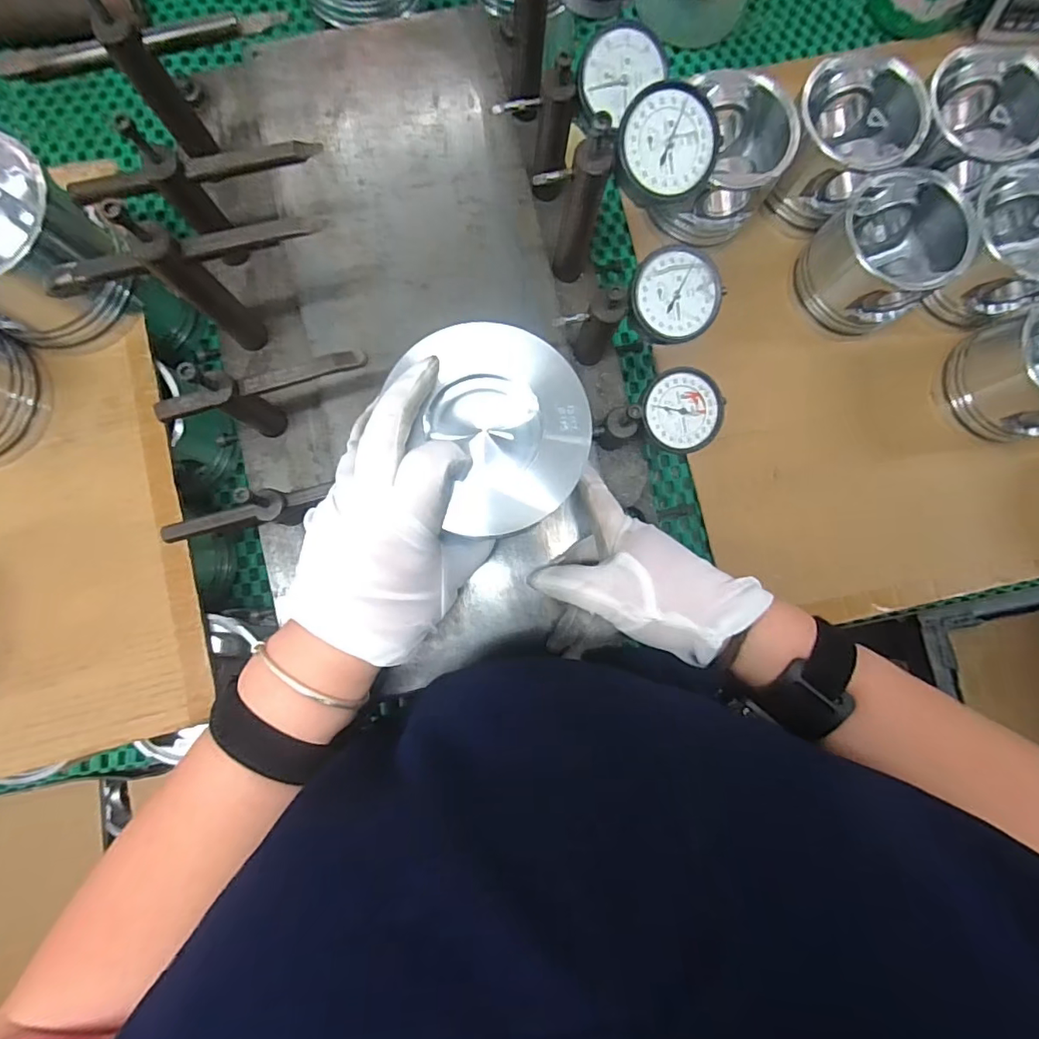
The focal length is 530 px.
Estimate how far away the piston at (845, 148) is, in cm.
50.9
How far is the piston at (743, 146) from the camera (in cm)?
50.5
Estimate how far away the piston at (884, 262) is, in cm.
50.1
